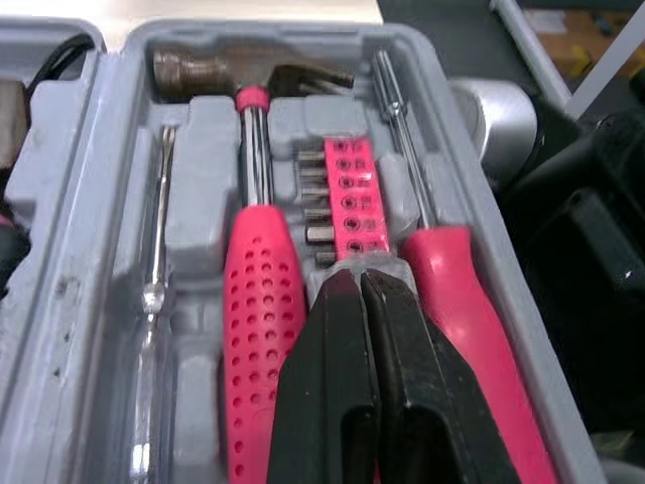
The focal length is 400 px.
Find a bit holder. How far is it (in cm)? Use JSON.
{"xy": [355, 198], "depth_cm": 11.9}
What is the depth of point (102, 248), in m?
0.099
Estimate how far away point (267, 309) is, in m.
0.096
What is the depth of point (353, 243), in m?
0.112
